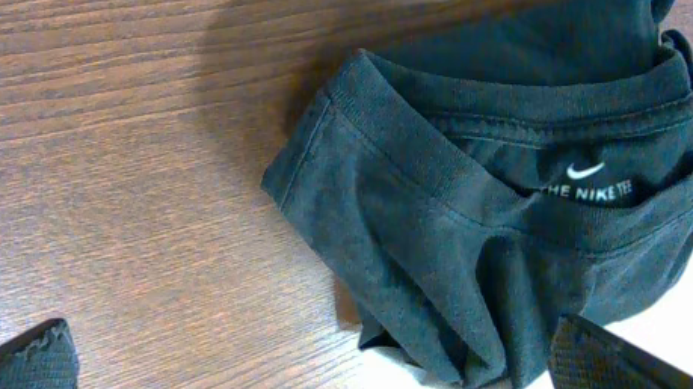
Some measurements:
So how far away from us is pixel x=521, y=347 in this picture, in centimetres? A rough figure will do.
22 centimetres
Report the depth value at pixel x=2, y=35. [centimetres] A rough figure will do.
17 centimetres
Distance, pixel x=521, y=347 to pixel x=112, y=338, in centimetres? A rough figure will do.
19 centimetres
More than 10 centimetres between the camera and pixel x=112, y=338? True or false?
true
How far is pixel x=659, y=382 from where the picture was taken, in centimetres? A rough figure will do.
7 centimetres
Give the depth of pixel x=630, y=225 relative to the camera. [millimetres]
212 millimetres
